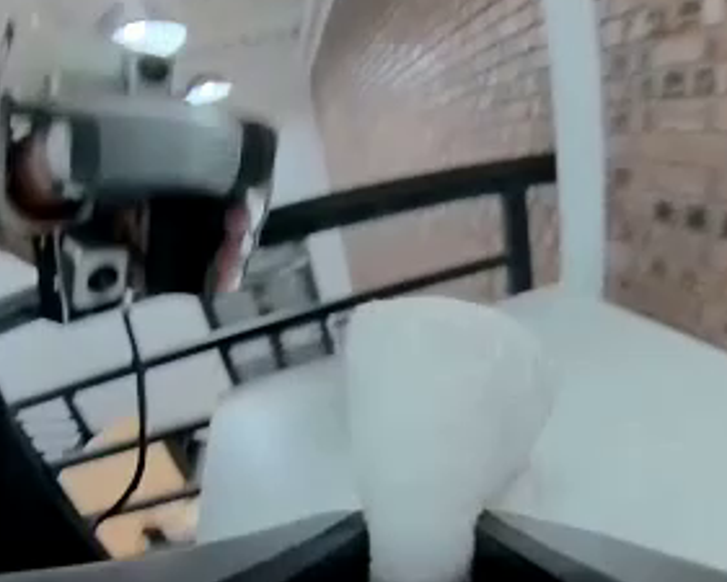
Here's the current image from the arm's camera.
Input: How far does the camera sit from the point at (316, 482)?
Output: 340 millimeters
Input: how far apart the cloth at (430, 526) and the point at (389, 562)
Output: 15 millimeters
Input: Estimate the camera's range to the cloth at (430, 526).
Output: 92 millimeters
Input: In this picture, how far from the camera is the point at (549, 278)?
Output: 1063 millimeters
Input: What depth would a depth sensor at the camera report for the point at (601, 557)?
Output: 62 millimeters
